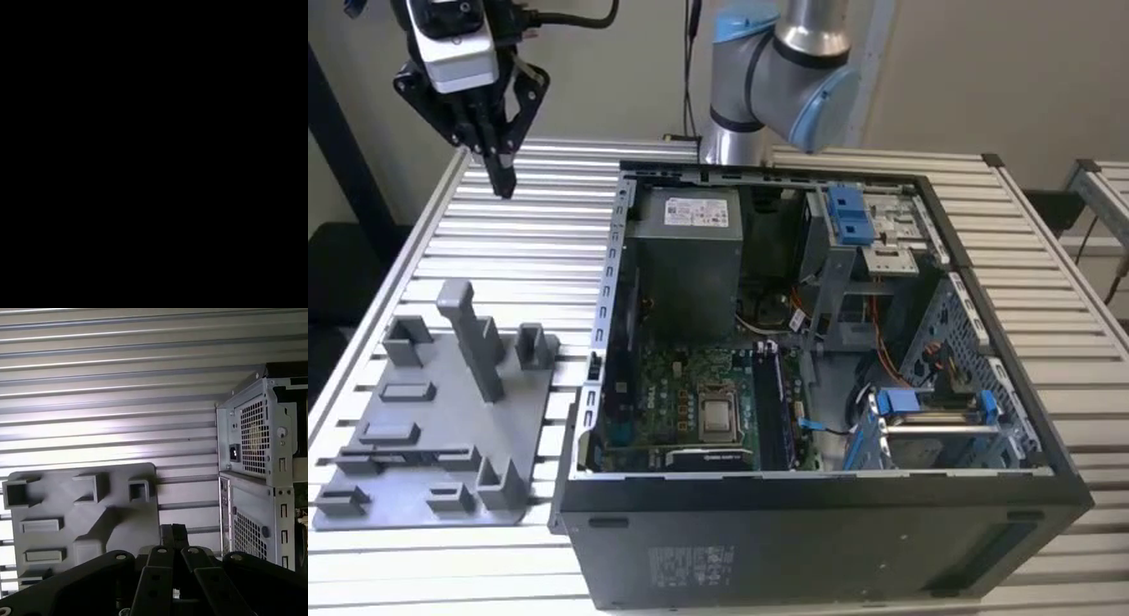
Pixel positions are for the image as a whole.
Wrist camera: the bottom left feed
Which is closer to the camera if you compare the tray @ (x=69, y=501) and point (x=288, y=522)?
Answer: point (x=288, y=522)
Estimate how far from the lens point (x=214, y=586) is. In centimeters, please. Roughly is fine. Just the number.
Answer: 9
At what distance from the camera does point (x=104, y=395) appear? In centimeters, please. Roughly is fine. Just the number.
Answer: 37
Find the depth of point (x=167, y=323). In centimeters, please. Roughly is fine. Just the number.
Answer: 36
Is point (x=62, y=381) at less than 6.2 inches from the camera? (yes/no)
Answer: No
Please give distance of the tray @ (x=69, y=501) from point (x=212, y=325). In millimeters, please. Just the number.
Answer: 329
